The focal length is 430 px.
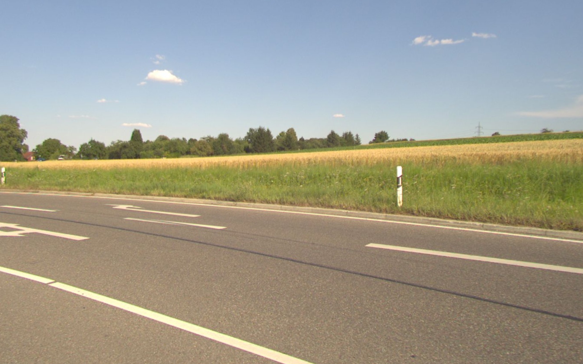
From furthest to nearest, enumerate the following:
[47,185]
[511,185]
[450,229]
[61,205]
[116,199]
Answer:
[47,185]
[116,199]
[61,205]
[511,185]
[450,229]

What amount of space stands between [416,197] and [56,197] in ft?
46.9

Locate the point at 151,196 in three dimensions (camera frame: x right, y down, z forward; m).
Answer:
(-4.95, 0.51, 14.91)

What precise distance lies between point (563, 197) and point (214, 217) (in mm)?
7941

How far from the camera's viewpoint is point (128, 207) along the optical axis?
1293cm

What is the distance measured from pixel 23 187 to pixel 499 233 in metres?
20.1

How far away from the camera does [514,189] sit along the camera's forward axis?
11425mm

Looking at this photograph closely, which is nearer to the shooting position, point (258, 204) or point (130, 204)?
point (258, 204)

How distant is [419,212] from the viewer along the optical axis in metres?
9.44

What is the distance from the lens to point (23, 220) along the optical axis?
1027cm

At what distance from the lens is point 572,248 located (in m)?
6.69

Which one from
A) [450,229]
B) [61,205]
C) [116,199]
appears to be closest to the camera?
[450,229]

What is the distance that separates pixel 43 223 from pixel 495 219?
967cm

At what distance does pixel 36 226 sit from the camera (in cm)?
945

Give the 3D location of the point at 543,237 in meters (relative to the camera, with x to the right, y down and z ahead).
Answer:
(4.08, 0.87, 7.41)

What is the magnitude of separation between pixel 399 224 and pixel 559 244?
2.79 metres

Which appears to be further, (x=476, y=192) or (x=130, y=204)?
(x=130, y=204)

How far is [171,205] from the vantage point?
13303 millimetres

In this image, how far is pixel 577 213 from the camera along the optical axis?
828cm

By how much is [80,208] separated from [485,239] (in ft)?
36.3

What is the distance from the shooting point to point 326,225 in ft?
29.5

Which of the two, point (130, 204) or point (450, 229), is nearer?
point (450, 229)

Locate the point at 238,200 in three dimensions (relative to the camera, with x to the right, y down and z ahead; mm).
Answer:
(-1576, 521, 12584)
